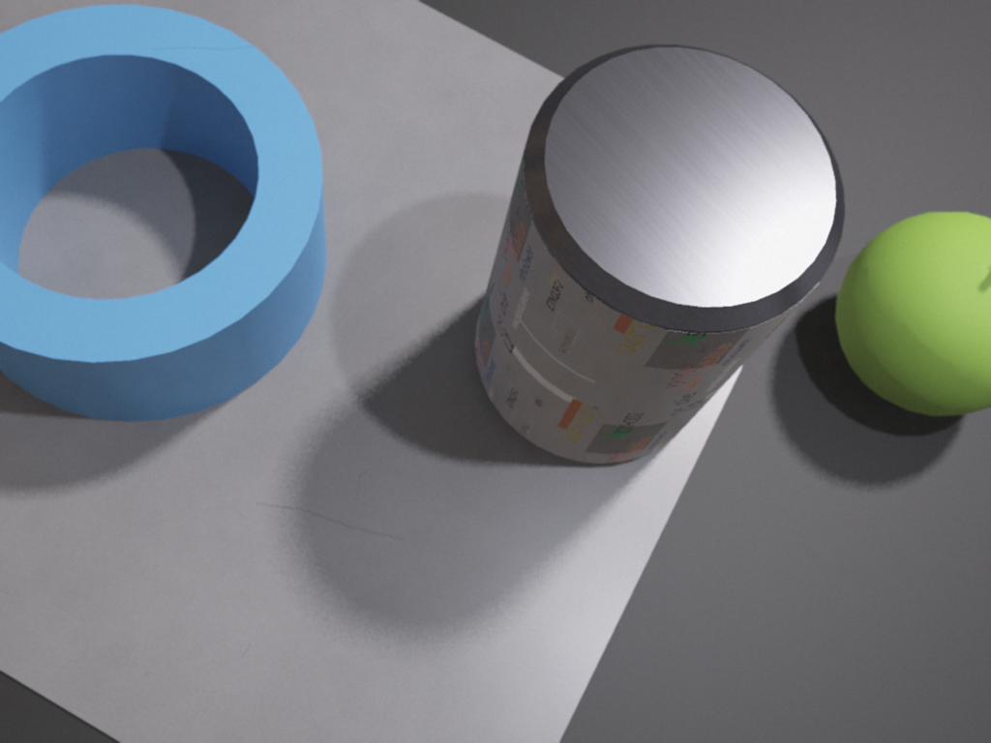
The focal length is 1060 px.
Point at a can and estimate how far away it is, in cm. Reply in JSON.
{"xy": [650, 248], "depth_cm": 22.7}
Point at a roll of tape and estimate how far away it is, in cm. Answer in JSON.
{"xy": [170, 103], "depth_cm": 32.0}
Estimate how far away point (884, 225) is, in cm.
37.0
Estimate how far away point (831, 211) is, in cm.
23.6
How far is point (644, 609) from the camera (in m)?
0.31
